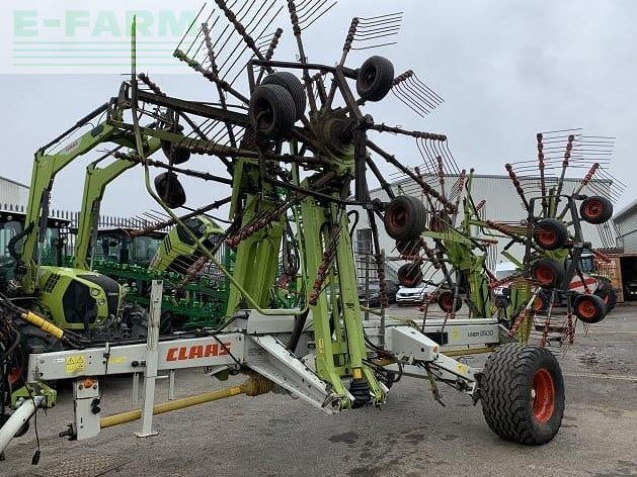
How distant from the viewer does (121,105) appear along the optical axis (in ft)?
16.9

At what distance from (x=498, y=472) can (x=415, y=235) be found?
208 cm

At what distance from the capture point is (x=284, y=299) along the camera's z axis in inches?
395

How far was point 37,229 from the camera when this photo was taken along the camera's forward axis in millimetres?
7855

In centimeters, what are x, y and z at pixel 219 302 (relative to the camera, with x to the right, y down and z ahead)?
(-186, 120, 1116)

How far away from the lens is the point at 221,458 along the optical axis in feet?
17.7

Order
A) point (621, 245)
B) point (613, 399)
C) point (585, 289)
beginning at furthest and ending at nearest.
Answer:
point (621, 245) > point (585, 289) > point (613, 399)

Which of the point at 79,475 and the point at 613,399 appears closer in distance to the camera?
the point at 79,475

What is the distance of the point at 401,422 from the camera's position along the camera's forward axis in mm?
6621

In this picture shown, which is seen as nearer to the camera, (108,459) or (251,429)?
(108,459)

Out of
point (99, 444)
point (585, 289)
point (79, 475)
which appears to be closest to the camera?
point (79, 475)

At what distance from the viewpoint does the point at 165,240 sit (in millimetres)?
11547

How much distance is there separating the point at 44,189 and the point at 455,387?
5.77 metres

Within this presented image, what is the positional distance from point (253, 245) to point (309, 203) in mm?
824

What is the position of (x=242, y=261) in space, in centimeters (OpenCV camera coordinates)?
(-72, 21, 561)

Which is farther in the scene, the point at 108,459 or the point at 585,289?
the point at 585,289

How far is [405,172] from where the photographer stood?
19.0 feet

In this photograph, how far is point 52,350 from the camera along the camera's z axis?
16.4 ft

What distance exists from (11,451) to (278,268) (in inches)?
129

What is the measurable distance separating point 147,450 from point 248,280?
73.9 inches

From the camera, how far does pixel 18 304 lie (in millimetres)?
8180

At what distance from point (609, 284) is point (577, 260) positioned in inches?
113

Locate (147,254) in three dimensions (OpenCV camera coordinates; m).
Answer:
(-3.89, 0.36, 13.46)
